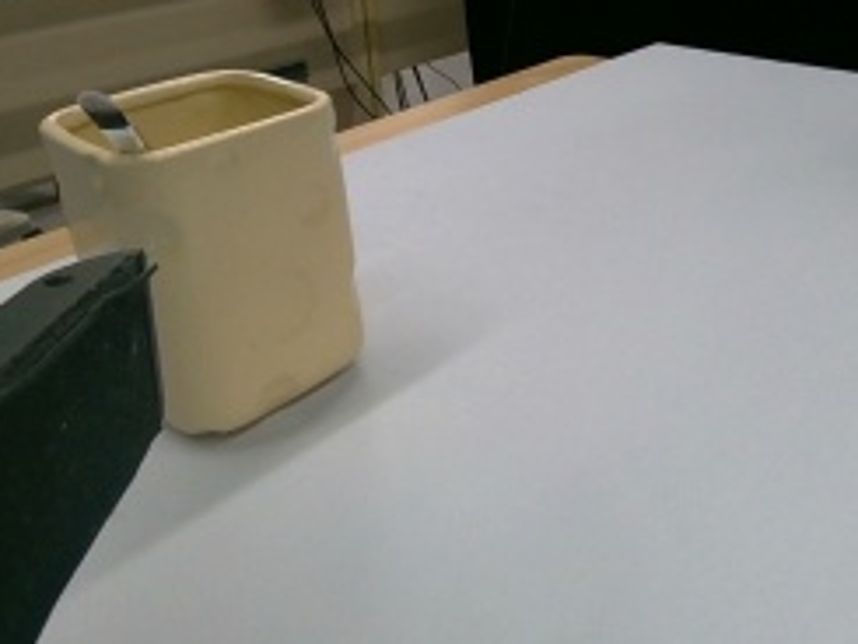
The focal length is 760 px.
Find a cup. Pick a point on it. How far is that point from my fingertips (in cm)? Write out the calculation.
Where the fingertips would meet: at (503, 281), depth ≈ 11.4 cm
Cup: at (211, 246), depth ≈ 23.8 cm
Forward = object depth − fingertip depth = 23.8 − 11.4 = 12.4 cm
Right of the fingertips ≈ -8.1 cm
Down from the fingertips ≈ -0.3 cm
Total distance = √(forward² + right² + down²) = √(12.4² + (-8.1)² + (-0.3)²) = 14.8 cm
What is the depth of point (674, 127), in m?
0.530
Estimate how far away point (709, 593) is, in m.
0.202
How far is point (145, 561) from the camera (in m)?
0.226
